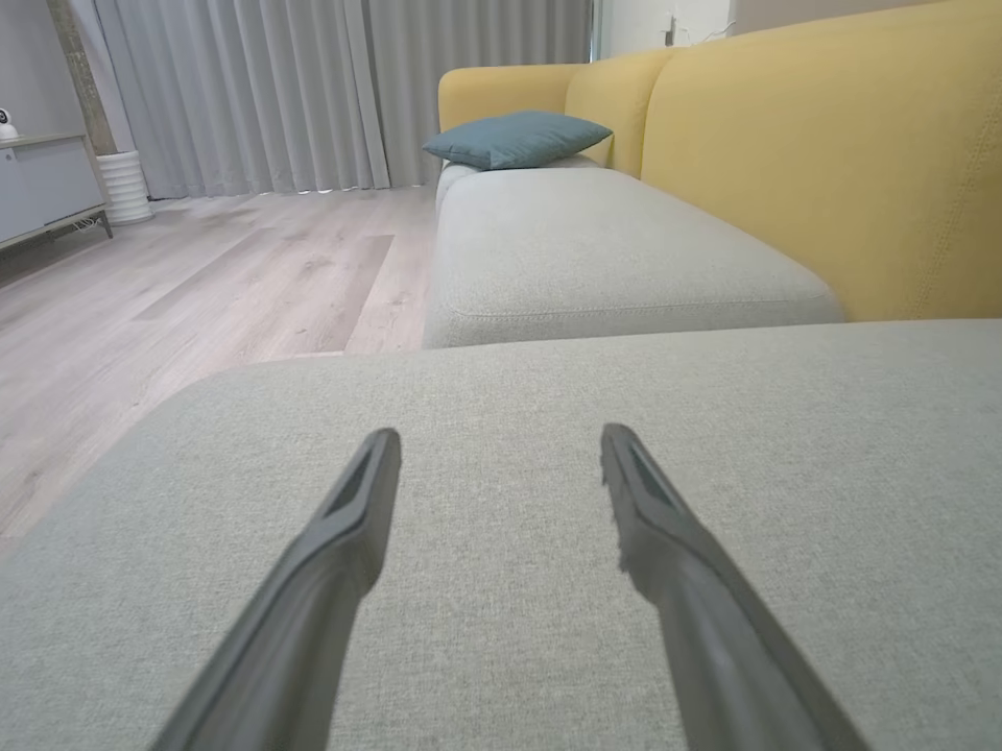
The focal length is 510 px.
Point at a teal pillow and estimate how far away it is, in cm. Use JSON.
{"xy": [523, 139], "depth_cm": 157.9}
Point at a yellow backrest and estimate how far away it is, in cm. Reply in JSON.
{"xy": [927, 139], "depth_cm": 56.5}
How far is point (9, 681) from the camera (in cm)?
21.2
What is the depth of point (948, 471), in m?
0.276
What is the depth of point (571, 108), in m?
2.347
